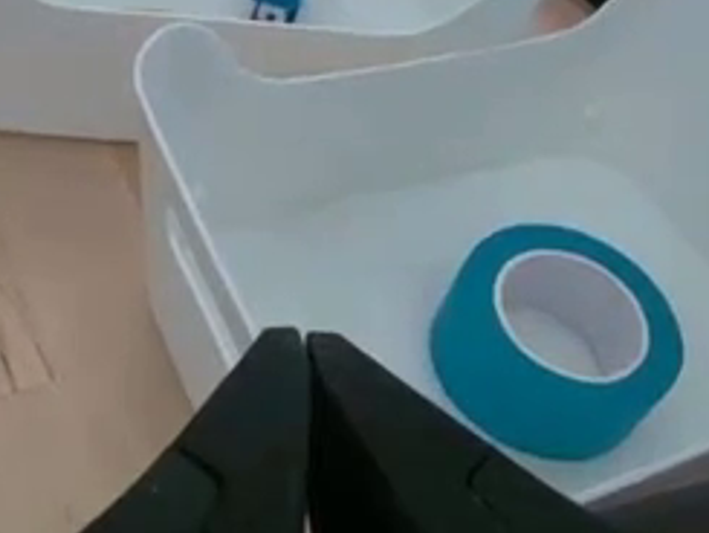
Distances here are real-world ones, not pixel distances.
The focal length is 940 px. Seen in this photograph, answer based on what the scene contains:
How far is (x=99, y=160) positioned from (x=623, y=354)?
0.548 ft

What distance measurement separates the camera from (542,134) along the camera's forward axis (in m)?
0.326

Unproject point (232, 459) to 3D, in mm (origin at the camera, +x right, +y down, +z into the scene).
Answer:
(-9, 15, 72)

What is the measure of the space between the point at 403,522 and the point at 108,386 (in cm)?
19.6

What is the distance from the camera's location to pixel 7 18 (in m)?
0.255

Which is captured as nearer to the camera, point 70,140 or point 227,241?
point 227,241

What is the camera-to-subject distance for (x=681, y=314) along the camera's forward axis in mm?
310

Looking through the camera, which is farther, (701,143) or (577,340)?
(701,143)

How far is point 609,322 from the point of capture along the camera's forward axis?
0.880ft

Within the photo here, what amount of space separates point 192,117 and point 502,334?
0.097m

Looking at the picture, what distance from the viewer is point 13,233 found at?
0.274 m

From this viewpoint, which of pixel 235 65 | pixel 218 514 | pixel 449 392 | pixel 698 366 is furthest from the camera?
pixel 698 366

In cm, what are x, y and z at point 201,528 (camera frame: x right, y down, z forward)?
(-1.0, 1.7, 6.2)

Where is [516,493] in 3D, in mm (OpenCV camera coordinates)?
(11, 16, 70)

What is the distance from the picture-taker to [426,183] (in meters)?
0.315

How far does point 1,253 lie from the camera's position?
268 millimetres

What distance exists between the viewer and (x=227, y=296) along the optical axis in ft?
0.598

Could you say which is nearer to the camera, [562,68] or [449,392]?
[449,392]

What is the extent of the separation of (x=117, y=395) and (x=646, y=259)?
17.6cm

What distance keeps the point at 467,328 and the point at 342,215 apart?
0.060 meters

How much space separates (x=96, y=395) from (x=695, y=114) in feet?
0.670

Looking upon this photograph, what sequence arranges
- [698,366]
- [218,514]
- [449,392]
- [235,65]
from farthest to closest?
[698,366], [449,392], [235,65], [218,514]

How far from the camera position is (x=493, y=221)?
314 mm
